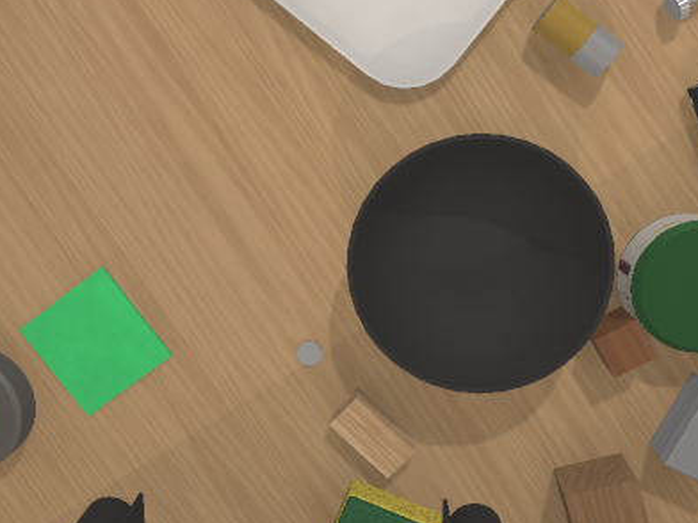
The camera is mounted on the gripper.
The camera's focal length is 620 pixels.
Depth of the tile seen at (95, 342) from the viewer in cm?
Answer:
46.3 cm
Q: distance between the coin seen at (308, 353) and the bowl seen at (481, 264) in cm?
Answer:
13.6 cm
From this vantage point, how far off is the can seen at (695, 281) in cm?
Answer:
37.9 cm
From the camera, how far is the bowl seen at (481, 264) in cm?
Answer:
42.1 cm
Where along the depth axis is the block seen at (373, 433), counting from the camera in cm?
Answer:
44.0 cm
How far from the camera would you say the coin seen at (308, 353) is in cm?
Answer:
44.9 cm
